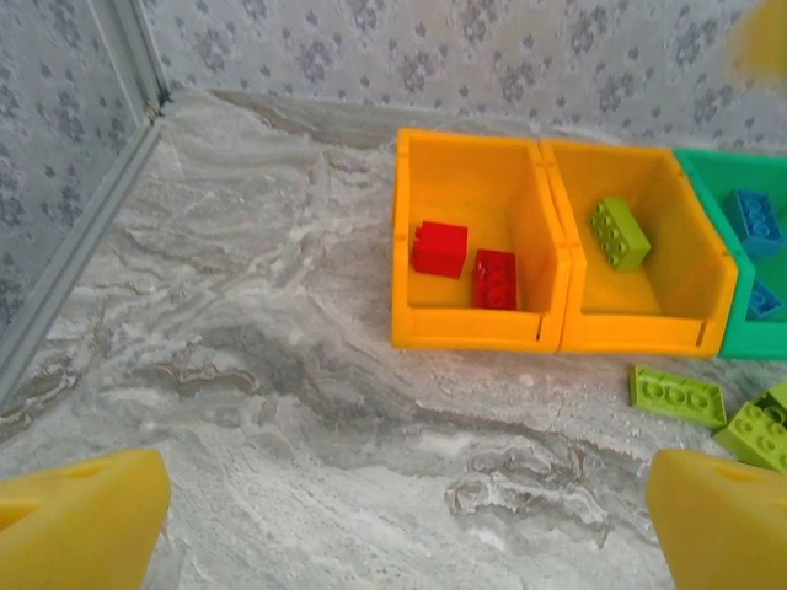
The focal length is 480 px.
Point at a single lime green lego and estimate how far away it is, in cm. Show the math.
Location: (617, 232)
Edges: (598, 201), (638, 268)
Size in the image = √((638 - 598)² + (268 - 201)²) = 78 px
True size ≈ 7.0 cm
Distance from the camera = focal length · true size / size in the image = 480 · 7.0 / 78 = 43.1 cm
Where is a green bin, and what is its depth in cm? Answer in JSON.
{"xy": [750, 338], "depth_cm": 34.8}
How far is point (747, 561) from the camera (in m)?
0.067
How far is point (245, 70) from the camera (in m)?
0.557
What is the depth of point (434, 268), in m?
0.404
